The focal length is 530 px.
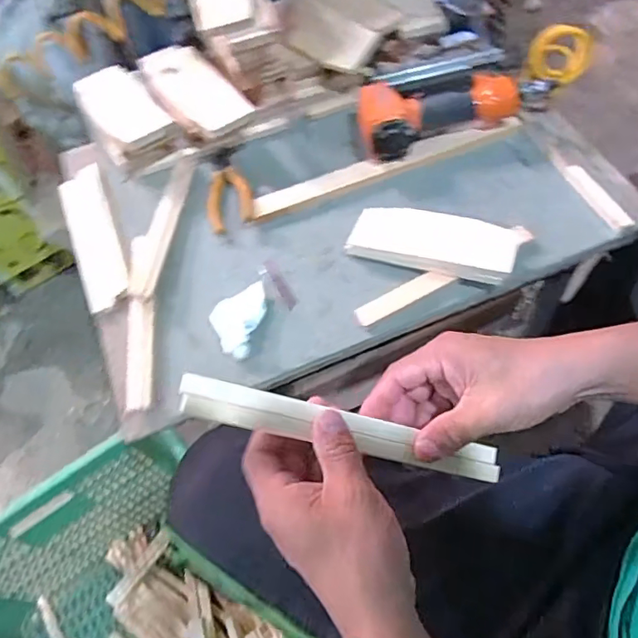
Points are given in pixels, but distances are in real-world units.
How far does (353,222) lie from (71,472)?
1.646 ft

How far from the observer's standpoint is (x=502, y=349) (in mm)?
352

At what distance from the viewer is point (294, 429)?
342 mm

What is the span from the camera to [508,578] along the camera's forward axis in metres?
0.39

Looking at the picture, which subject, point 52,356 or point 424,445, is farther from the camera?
point 52,356

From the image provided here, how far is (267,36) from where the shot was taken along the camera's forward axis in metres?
0.64

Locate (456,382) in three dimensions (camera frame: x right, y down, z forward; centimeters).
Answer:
(9.7, 4.5, 36.0)

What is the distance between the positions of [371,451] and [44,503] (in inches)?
22.19

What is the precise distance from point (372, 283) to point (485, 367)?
275mm

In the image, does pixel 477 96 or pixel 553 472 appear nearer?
pixel 553 472

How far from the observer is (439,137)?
702 millimetres

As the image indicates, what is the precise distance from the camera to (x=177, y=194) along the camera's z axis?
709 mm

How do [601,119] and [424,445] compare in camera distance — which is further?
[601,119]

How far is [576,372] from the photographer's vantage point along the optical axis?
33.3cm

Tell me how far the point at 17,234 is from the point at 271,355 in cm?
79.7

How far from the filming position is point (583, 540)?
15.46 inches

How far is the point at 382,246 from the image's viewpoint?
1.970 feet

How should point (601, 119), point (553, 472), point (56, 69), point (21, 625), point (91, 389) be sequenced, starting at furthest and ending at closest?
1. point (601, 119)
2. point (91, 389)
3. point (56, 69)
4. point (21, 625)
5. point (553, 472)

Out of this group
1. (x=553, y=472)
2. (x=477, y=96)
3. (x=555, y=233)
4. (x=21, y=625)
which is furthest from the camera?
(x=21, y=625)

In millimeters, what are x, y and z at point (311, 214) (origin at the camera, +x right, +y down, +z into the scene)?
(-8, -130, 661)

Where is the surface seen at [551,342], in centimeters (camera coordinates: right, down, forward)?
(16.3, 1.6, 35.8)

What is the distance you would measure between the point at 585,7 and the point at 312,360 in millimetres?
1660

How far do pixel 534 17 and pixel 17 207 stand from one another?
1336 millimetres
